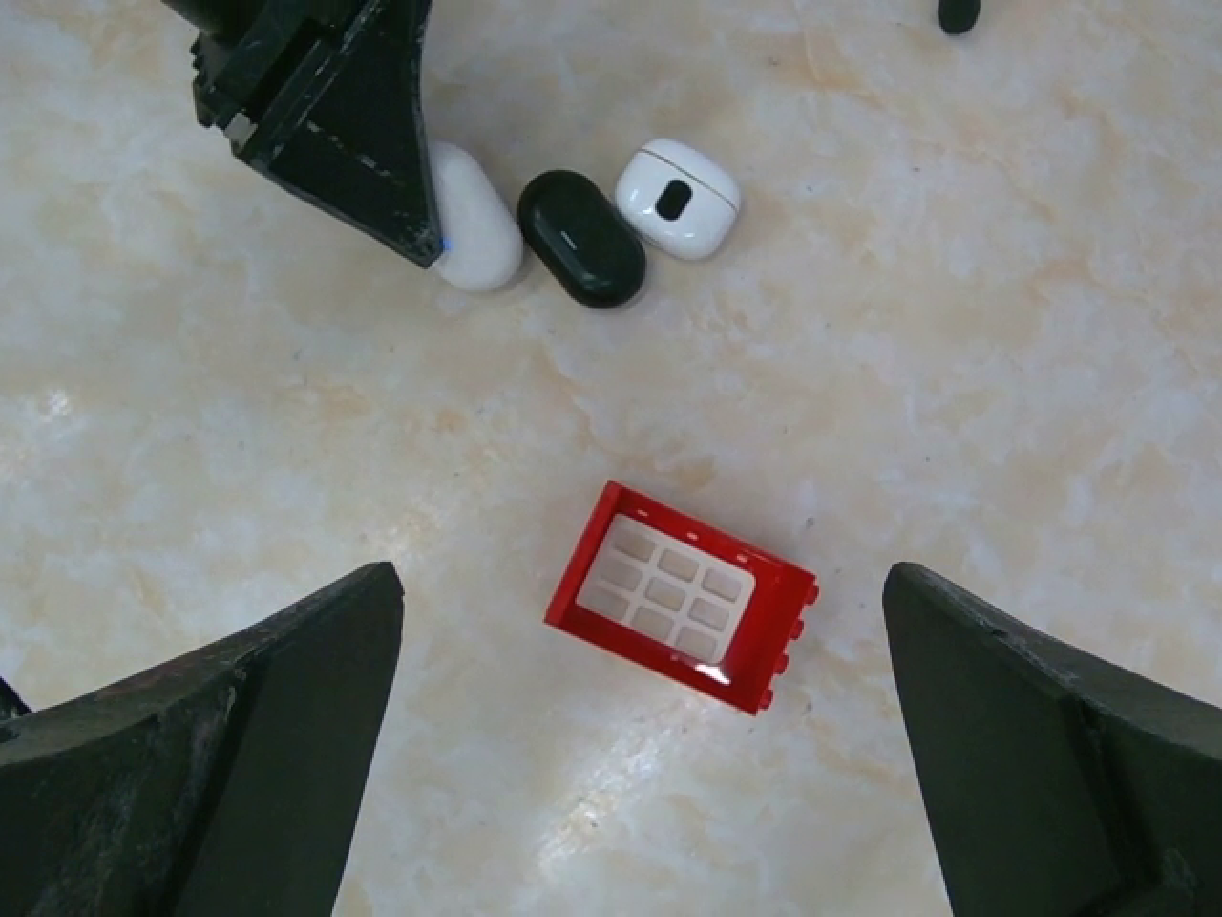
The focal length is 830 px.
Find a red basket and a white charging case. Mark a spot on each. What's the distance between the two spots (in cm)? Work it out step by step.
Red basket: pixel (569, 581), depth ≈ 34.0 cm
White charging case: pixel (678, 197), depth ≈ 36.3 cm
Difference in the image plane ≈ 17.1 cm
Depth difference = 36.3 − 34.0 = 2.3 cm
Straight-line distance = √(difference in the image plane² + depth difference²) = √(17.1² + 2.3²) = 17.3 cm
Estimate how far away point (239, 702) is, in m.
0.089
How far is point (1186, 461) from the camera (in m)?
0.407
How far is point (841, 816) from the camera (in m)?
0.375
